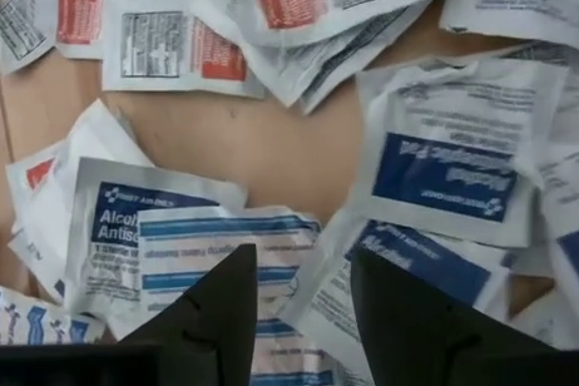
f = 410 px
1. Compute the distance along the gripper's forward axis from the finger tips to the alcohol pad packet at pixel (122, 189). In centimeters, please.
About 2.6 centimeters
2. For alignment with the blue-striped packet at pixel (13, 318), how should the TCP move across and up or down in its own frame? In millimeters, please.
Left by 103 millimeters, then down by 37 millimeters
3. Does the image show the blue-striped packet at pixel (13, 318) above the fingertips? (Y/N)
N
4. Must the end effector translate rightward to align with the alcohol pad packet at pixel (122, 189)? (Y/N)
N
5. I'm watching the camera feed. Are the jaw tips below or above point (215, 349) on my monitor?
Above
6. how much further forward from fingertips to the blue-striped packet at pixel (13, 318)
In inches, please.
About 1.0 inches
